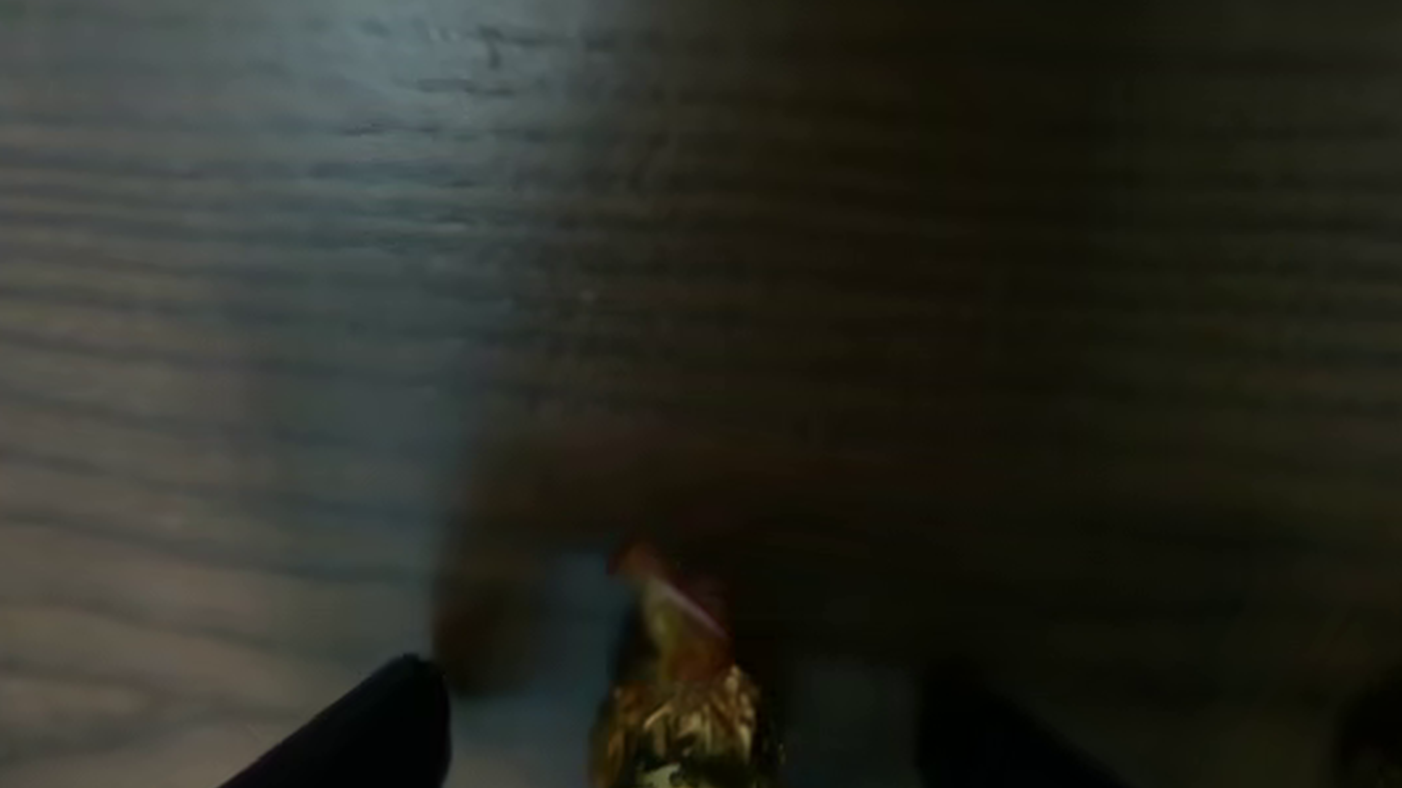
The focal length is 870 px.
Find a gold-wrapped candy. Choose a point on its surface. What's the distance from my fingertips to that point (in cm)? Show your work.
Where the fingertips would meet: at (696, 663), depth: about 9.9 cm
Gold-wrapped candy: at (683, 744), depth: about 8.5 cm
Forward = object depth - fingertip depth = 8.5 - 9.9 = -1.4 cm
Right of the fingertips: about -0.1 cm
Down from the fingertips: about 0.4 cm
Straight-line distance = sqrt(forward^2 + right^2 + down^2) = sqrt((-1.4)^2 + (-0.1)^2 + 0.4^2) = 1.5 cm
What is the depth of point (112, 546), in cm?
9.7
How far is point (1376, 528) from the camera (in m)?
0.085
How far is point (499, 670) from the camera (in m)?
0.098
